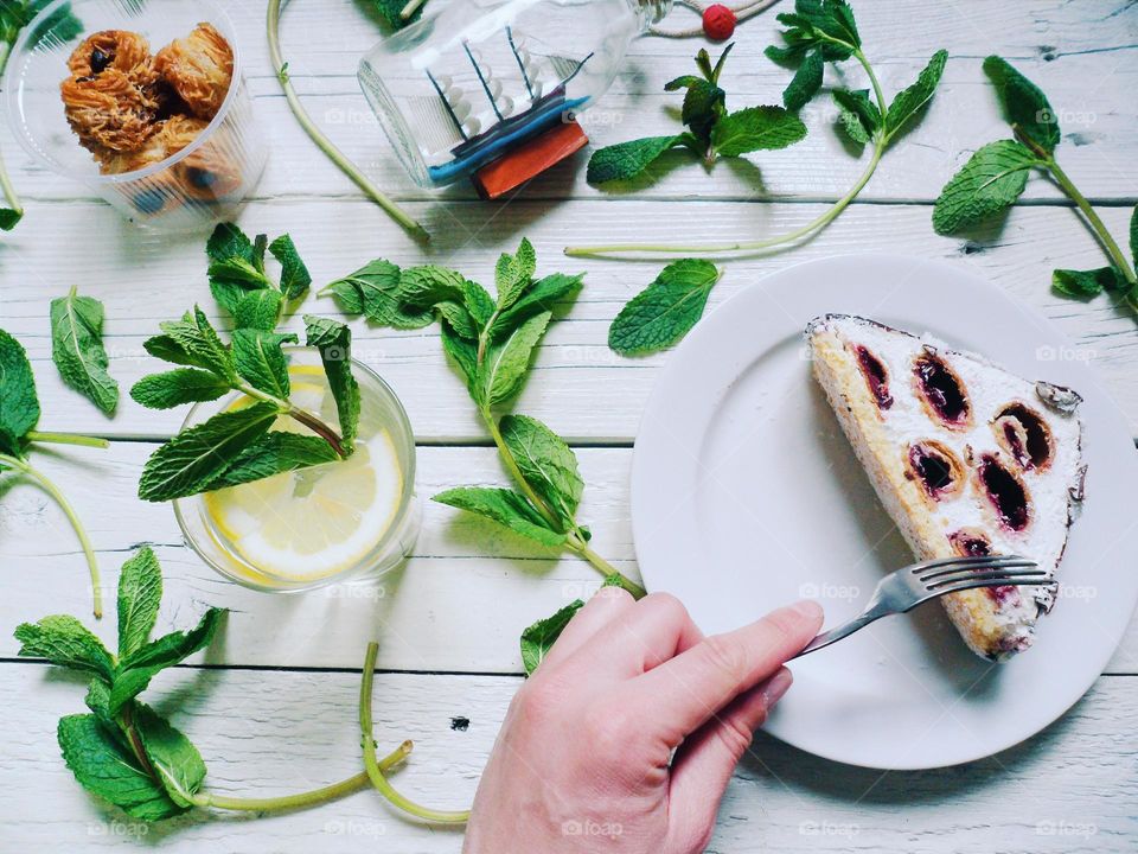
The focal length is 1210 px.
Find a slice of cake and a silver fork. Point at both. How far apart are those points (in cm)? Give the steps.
Slice of cake: at (958, 461), depth ≈ 47.8 cm
Silver fork: at (934, 586), depth ≈ 45.4 cm
Gap in the image plane ≈ 4.9 cm
Depth gap = 47.8 − 45.4 = 2.4 cm
Total distance = √(gap in the image plane² + depth gap²) = √(4.9² + 2.4²) = 5.5 cm
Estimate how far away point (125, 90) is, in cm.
49.3
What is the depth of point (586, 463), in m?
0.52
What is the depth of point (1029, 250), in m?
0.53
